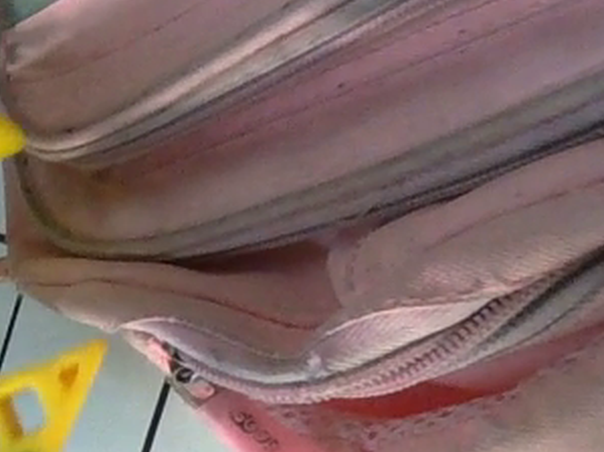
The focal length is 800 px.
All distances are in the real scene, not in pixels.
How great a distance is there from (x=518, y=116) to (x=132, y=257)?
9.8 cm

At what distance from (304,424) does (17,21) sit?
143 millimetres

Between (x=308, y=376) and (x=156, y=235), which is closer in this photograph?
(x=308, y=376)

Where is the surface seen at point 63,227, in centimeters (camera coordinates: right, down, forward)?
(-6.4, 0.0, 21.5)

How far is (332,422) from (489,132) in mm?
63

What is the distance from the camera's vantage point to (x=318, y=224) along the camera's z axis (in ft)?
0.57

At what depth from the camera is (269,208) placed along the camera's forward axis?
177 millimetres

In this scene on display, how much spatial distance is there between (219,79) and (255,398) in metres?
0.07

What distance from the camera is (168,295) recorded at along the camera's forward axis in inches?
6.67

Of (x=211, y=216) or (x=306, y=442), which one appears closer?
(x=306, y=442)

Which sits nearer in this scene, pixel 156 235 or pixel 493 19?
pixel 493 19

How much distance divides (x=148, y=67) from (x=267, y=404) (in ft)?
0.29

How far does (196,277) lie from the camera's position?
0.584 feet

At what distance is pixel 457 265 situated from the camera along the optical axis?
140mm

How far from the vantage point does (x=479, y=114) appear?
153 millimetres

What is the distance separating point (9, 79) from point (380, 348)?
141mm

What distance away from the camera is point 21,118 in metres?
0.22

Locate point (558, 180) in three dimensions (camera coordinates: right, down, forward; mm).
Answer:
(44, -7, 139)

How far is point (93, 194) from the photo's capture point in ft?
0.71

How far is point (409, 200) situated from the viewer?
0.16 m

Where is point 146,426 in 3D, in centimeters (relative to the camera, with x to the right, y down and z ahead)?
(-5.4, 6.9, 26.7)
